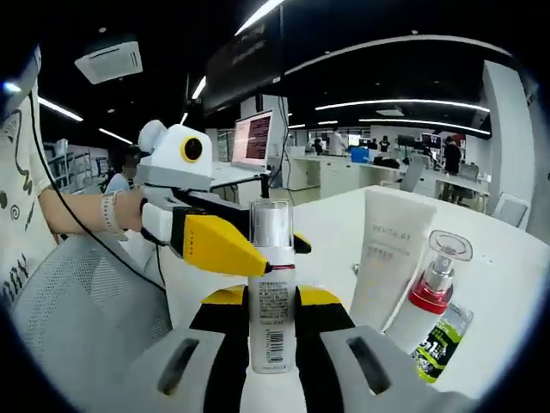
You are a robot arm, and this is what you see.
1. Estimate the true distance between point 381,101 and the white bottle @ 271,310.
approx. 5.26 meters
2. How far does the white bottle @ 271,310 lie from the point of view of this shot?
approx. 0.09 meters
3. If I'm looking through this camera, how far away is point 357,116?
approx. 4.67 meters
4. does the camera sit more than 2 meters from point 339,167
yes
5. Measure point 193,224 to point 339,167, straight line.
approx. 2.83 meters
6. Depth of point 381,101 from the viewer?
approx. 3.53 meters
